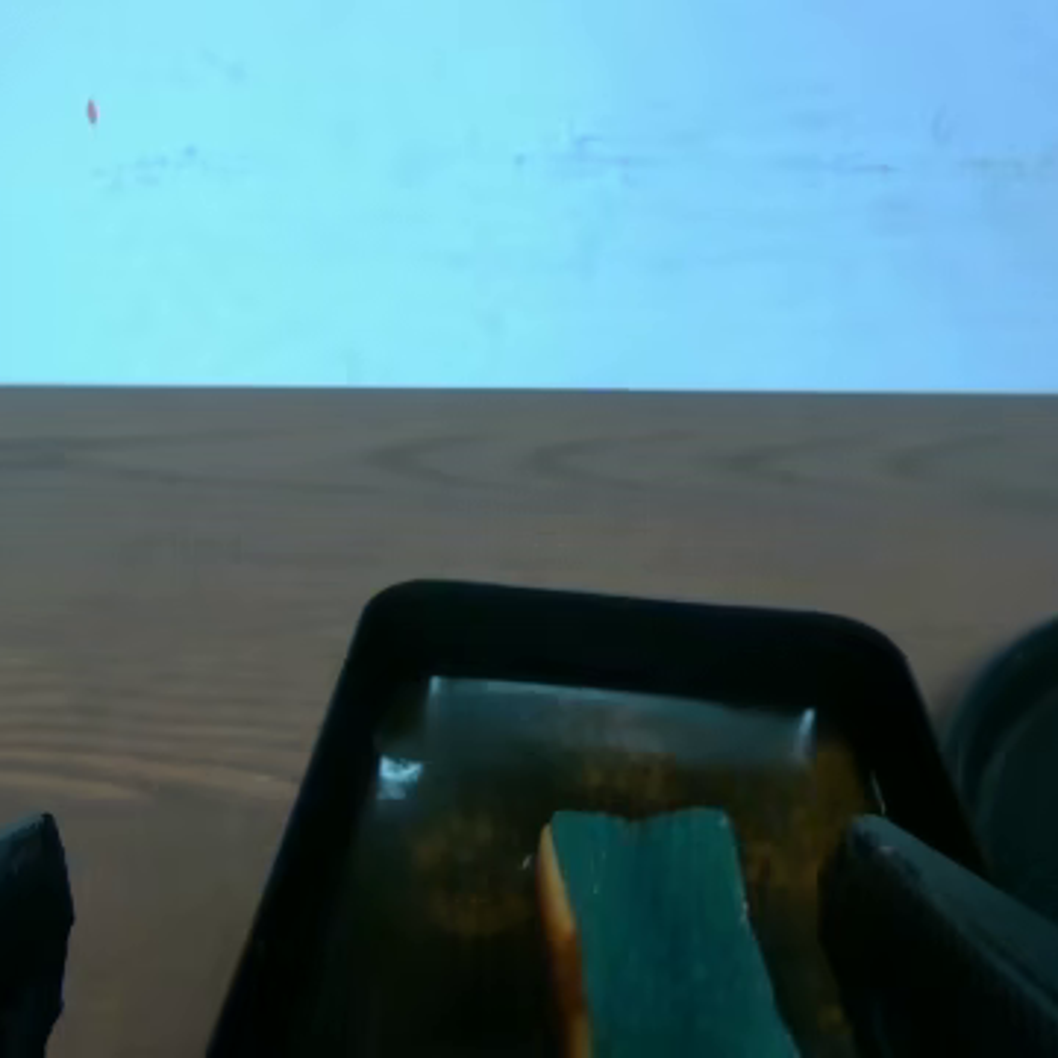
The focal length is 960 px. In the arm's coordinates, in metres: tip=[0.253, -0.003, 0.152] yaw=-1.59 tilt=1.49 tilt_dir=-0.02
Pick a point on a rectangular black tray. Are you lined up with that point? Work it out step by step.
Rectangular black tray: at (530, 703)
Where the gripper would land if lowered vertically: below the image
Error right in the image ≈ 0.032 m
Error up in the image ≈ 0.208 m
Image right, in the arm's axes = (cos(yaw), sin(yaw)) = (cos(-1.59), sin(-1.59)) = (-0.019, -1.000)
Image up, in the arm's axes = (-sin(yaw), cos(yaw)) = (1.000, -0.019)
Move = error right * image right + error up * image up = 0.032 * (-0.019, -1.000) + 0.208 * (1.000, -0.019) = (0.207, -0.036) m
Target = tip + move = (0.253, -0.003) + (0.207, -0.036) = (0.460, -0.039) m
Length of the move = sqrt(0.207^2 + (-0.036)^2) = 0.210 m
Lined up (within 0.02 m)? 0.210 >= 0.02, so no
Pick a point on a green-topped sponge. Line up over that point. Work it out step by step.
Green-topped sponge: at (659, 971)
Where the gripper would land if lowered vertically: below the image
Error right in the image ≈ 0.053 m
Error up in the image ≈ 0.079 m
Image right, in the arm's axes = (cos(yaw), sin(yaw)) = (cos(-1.59), sin(-1.59)) = (-0.019, -1.000)
Image up, in the arm's axes = (-sin(yaw), cos(yaw)) = (1.000, -0.019)
Move = error right * image right + error up * image up = 0.053 * (-0.019, -1.000) + 0.079 * (1.000, -0.019) = (0.078, -0.055) m
Target = tip + move = (0.253, -0.003) + (0.078, -0.055) = (0.331, -0.058) m
Length of the move = sqrt(0.078^2 + (-0.055)^2) = 0.095 m
Lined up to begin with (within 0.02 m)? 0.095 >= 0.02, so no
